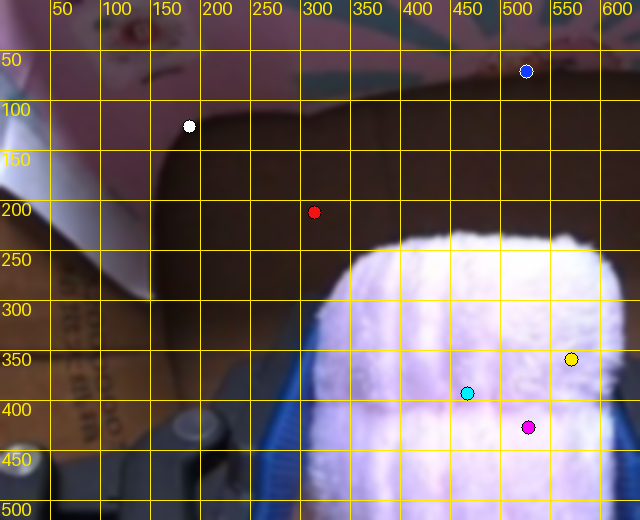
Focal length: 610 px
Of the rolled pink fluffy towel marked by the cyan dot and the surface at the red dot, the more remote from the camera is the surface at the red dot.
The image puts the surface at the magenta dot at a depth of 3.5 in.
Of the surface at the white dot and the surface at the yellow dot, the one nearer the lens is the surface at the yellow dot.
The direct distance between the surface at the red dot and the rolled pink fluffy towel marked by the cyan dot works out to 4.8 in.
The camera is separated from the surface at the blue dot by 7.6 in.
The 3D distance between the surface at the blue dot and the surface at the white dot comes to 4.7 in.
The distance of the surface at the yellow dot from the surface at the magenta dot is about 0.5 in.
